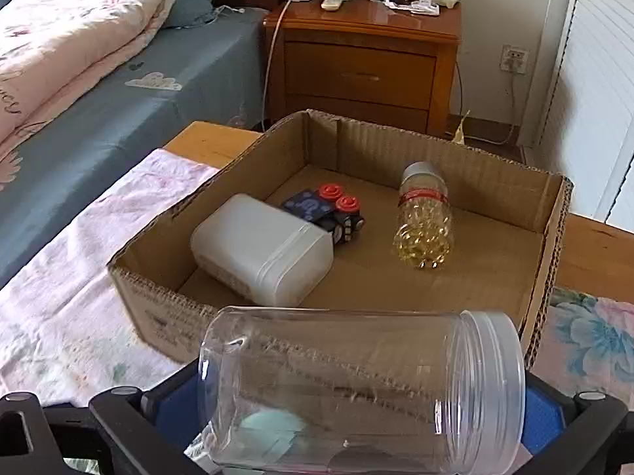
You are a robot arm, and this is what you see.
From end to end, how long is the white container seen at (258,249)? Give it in cm. Number only. Answer: 9.3
the white container seen at (258,249) vs the wooden nightstand seen at (364,59), which is further away Answer: wooden nightstand
